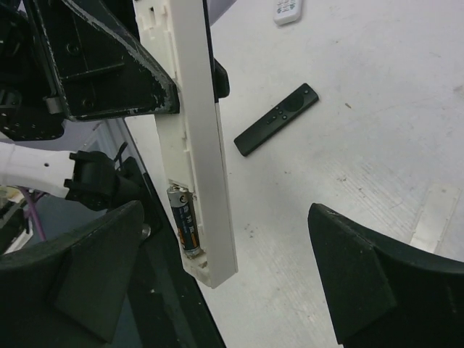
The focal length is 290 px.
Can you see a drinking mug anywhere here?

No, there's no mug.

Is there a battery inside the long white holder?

Yes, a battery is sitting near the lower end of the holder.

Give an estimate of the overall length of the slim black remote at (276, 119). (Unit: cm)

15.0 cm

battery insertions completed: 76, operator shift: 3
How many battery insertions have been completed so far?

So far, 76 battery insertions have been completed.

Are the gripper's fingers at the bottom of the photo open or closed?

They are open.

